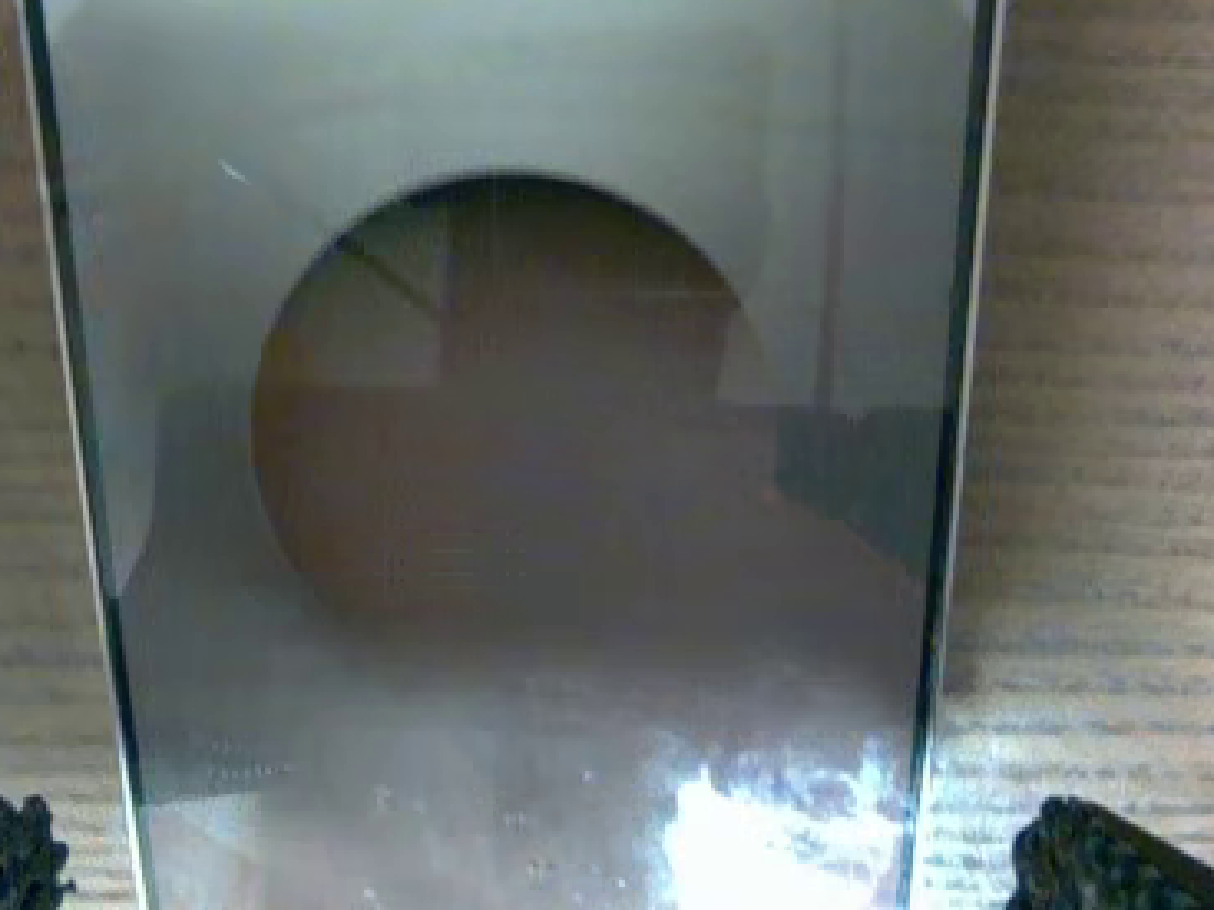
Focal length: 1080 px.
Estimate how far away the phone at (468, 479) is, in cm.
10.6
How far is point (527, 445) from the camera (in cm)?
10.3
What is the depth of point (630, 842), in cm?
11.5
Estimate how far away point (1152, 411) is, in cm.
10.2
